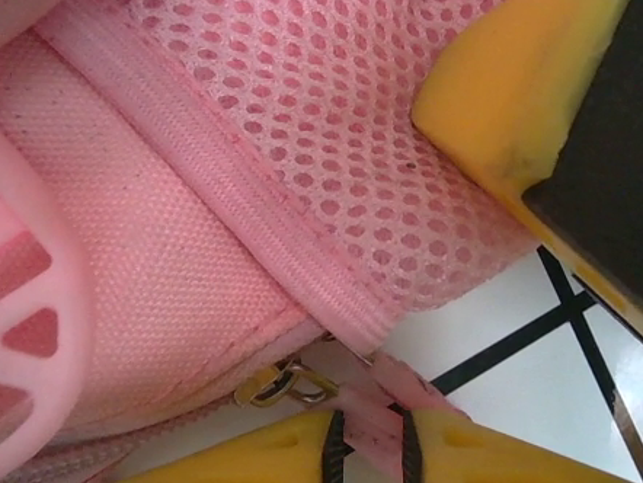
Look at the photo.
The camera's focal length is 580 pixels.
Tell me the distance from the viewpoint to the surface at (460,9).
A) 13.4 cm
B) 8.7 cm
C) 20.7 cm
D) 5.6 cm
B
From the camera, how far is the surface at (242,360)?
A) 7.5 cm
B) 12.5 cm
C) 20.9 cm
A
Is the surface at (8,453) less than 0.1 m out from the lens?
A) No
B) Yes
B
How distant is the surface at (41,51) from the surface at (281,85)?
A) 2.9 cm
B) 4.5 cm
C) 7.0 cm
A
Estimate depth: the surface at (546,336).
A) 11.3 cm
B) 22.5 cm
A
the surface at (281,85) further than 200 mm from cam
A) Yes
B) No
B
